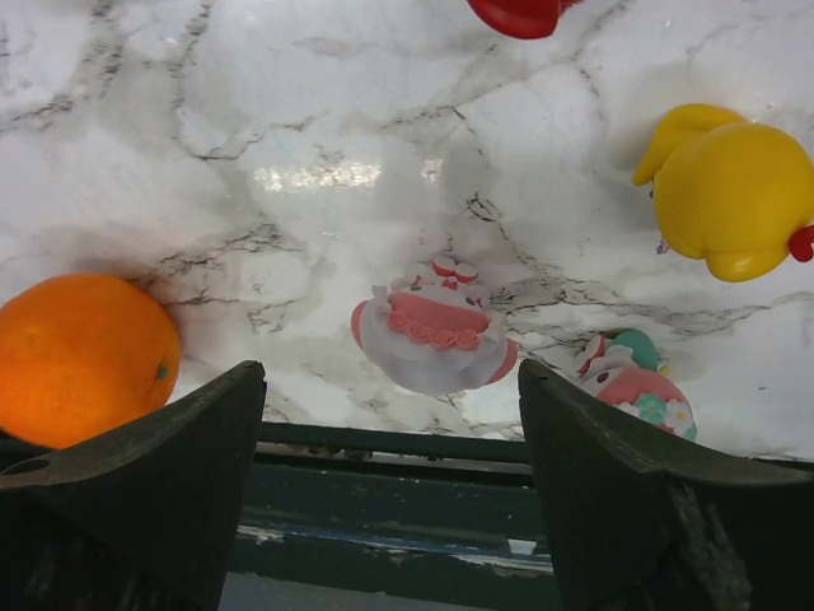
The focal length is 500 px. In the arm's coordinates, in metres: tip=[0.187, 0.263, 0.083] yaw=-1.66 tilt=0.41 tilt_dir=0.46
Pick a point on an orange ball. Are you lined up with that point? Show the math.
Orange ball: pixel (89, 344)
Spot straight below the gripper: (401, 346)
Offset right in the image ≈ -0.127 m
Offset up in the image ≈ -0.017 m
Image right, in the arm's axes = (cos(yaw), sin(yaw)) = (cos(-1.66), sin(-1.66)) = (-0.089, -0.996)
Image up, in the arm's axes = (-sin(yaw), cos(yaw)) = (0.996, -0.089)
Move = offset right × image right + offset up × image up = -0.127 × (-0.089, -0.996) + (-0.017) × (0.996, -0.089) = (-0.006, 0.128) m
Goal = tip + move = (0.187, 0.263) + (-0.006, 0.128) = (0.181, 0.391) m
Length of the move = √((-0.006)² + 0.128²) = 0.128 m
Lined up (within 0.02 m)? 0.128 ≥ 0.02, so no
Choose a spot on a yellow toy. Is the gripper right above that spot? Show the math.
Yellow toy: pixel (733, 178)
Spot straight below the gripper: (401, 346)
Offset right in the image ≈ 0.084 m
Offset up in the image ≈ 0.057 m
Image right, in the arm's axes = (cos(yaw), sin(yaw)) = (cos(-1.66), sin(-1.66)) = (-0.089, -0.996)
Image up, in the arm's axes = (-sin(yaw), cos(yaw)) = (0.996, -0.089)
Move = offset right × image right + offset up × image up = 0.084 × (-0.089, -0.996) + 0.057 × (0.996, -0.089) = (0.049, -0.089) m
Goal = tip + move = (0.187, 0.263) + (0.049, -0.089) = (0.236, 0.174) m
Length of the move = √(0.049² + (-0.089)²) = 0.102 m
Lined up (within 0.02 m)? 0.102 ≥ 0.02, so no
